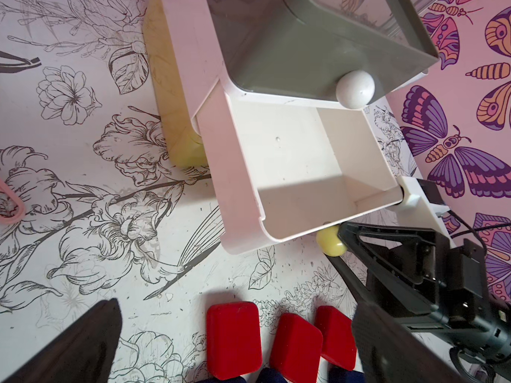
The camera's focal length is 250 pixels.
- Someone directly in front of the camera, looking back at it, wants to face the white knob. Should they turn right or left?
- Left
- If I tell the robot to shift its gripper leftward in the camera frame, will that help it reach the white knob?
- No
